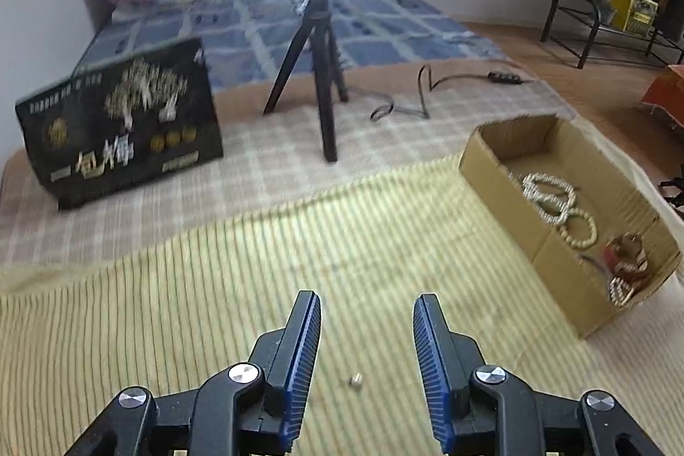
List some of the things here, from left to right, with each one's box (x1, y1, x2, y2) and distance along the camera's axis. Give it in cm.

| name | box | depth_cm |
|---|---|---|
| black printed bag | [16, 39, 223, 209] | 34.9 |
| black power cable | [351, 64, 533, 122] | 53.5 |
| cardboard box | [460, 116, 681, 338] | 45.1 |
| brown bracelet | [603, 233, 650, 283] | 36.2 |

